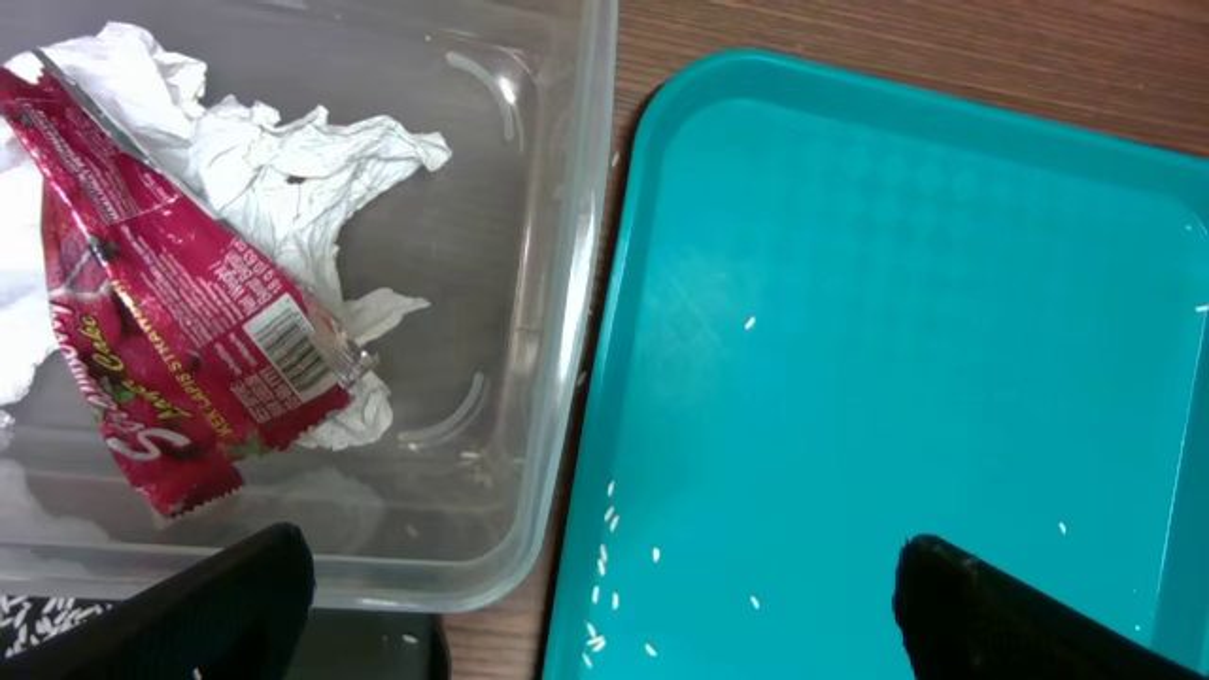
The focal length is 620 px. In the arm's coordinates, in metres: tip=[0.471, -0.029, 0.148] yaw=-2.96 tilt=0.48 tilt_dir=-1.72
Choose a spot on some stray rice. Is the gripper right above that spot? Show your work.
Stray rice: at (656, 556)
Where the gripper would land: (566, 485)
Gap right in the picture: about 0.048 m
Gap up in the picture: about -0.055 m
Picture right, in the arm's axes = (cos(yaw), sin(yaw)) = (cos(-2.96), sin(-2.96)) = (-0.984, -0.181)
Picture up, in the arm's axes = (-sin(yaw), cos(yaw)) = (0.181, -0.984)
Move = gap right * picture right + gap up * picture up = 0.048 * (-0.984, -0.181) + (-0.055) * (0.181, -0.984) = (-0.057, 0.045) m
Target = tip + move = (0.471, -0.029) + (-0.057, 0.045) = (0.414, 0.016) m
Distance to move = sqrt((-0.057)^2 + 0.045^2) = 0.073 m
Lined up (within 0.02 m)? 0.073 >= 0.02, so no
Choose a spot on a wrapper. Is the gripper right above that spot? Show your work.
Wrapper: at (170, 323)
Where the gripper would land: (566, 485)
Gap right in the picture: about -0.113 m
Gap up in the picture: about 0.038 m
Picture right, in the arm's axes = (cos(yaw), sin(yaw)) = (cos(-2.96), sin(-2.96)) = (-0.984, -0.181)
Picture up, in the arm's axes = (-sin(yaw), cos(yaw)) = (0.181, -0.984)
Move = gap right * picture right + gap up * picture up = -0.113 * (-0.984, -0.181) + 0.038 * (0.181, -0.984) = (0.118, -0.017) m
Target = tip + move = (0.471, -0.029) + (0.118, -0.017) = (0.589, -0.046) m
Distance to move = sqrt(0.118^2 + (-0.017)^2) = 0.119 m
Lined up (within 0.02 m)? 0.119 >= 0.02, so no
